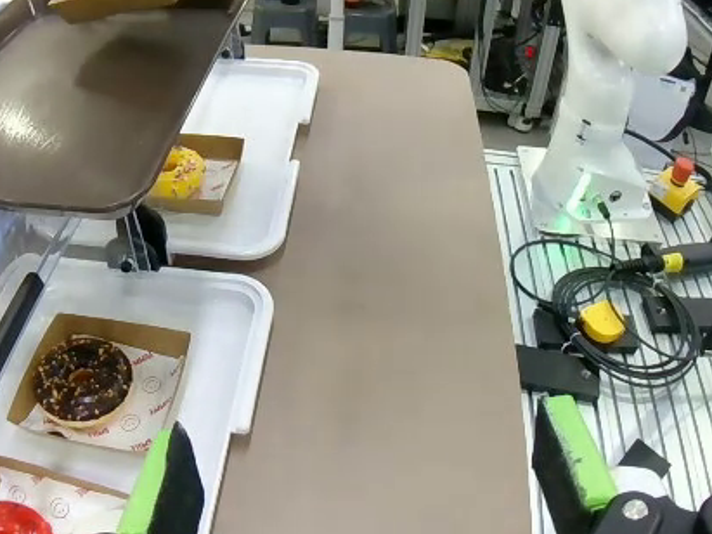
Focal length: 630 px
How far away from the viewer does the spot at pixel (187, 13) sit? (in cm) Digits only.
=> 61.2
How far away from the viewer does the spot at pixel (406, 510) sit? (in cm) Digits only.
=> 50.2
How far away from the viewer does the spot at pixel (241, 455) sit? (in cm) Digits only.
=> 52.3
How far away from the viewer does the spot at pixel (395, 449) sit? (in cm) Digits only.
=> 54.2
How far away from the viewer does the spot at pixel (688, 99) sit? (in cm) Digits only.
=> 210.2
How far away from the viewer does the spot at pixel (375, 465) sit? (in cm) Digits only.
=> 53.0
